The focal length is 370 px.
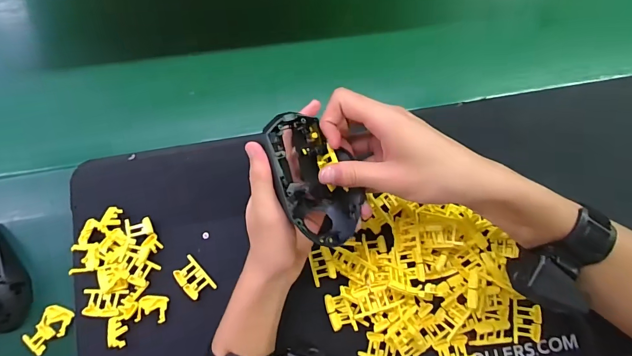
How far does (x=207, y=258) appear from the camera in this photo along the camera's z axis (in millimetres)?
393

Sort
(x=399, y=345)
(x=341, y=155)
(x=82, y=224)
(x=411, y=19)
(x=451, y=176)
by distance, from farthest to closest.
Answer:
(x=411, y=19)
(x=82, y=224)
(x=399, y=345)
(x=341, y=155)
(x=451, y=176)

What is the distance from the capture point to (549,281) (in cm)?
29.9

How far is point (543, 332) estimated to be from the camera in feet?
1.257

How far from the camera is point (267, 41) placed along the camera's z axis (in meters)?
0.748

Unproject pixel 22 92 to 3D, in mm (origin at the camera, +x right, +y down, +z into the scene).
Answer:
(-851, -249, 1068)

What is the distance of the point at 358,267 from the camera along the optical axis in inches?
14.61

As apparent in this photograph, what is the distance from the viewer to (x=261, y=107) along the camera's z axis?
83.1cm

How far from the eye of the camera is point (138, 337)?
0.372 meters

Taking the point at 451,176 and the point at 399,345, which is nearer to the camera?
the point at 451,176

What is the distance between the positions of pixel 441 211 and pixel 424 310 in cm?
10.5

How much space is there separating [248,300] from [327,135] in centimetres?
15.7

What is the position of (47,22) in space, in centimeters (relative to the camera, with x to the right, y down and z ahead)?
(-49.1, -28.5, 67.5)

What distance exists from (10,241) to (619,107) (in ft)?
2.858

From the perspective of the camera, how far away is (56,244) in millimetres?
401

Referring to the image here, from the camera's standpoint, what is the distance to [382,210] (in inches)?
15.22

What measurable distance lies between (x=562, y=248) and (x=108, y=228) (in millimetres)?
435

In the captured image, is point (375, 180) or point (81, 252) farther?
point (81, 252)

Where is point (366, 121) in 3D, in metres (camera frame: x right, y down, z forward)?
(0.041, -0.046, 0.297)

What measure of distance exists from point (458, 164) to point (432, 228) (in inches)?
3.75

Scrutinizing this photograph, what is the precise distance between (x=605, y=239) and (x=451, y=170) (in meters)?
0.138

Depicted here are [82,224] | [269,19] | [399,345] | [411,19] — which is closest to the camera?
[399,345]

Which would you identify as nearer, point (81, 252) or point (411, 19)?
point (81, 252)
